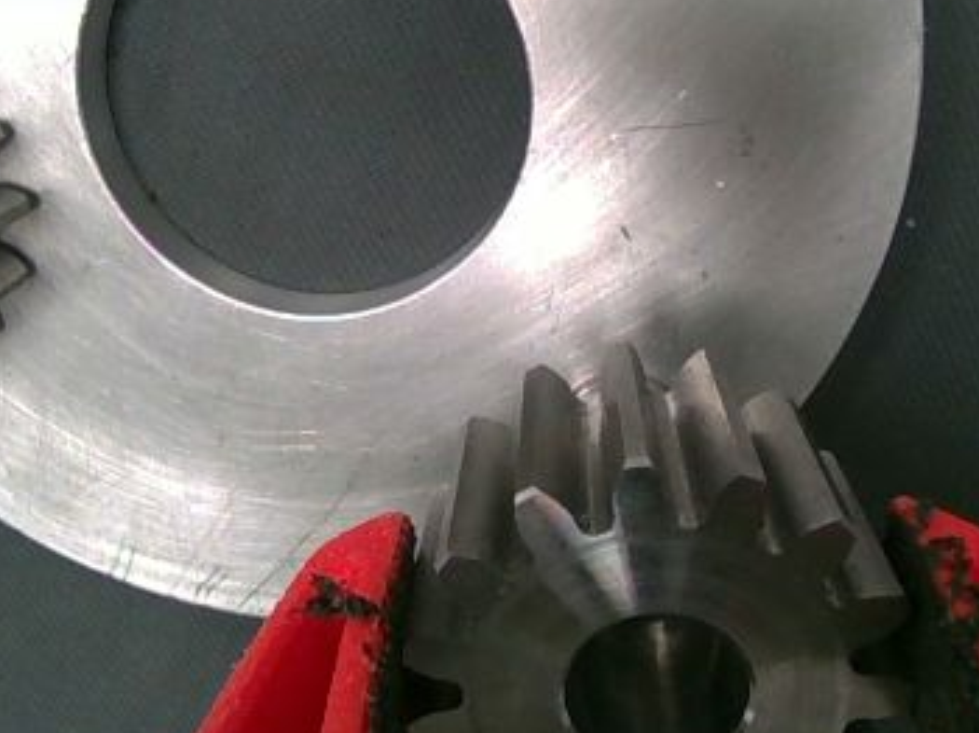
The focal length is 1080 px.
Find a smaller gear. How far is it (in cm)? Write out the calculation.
Location: (653, 656)
Edges: (419, 611), (894, 626)
Span in the image = sqrt((894 - 419)^2 + (626 - 611)^2) = 475 px
Real span: about 3.7 cm
Depth = focal length * real span / span in the image = 1080 * 3.7 / 475 = 8.4 cm
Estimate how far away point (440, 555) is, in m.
0.084
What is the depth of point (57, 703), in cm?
14.8
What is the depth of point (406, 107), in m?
0.124
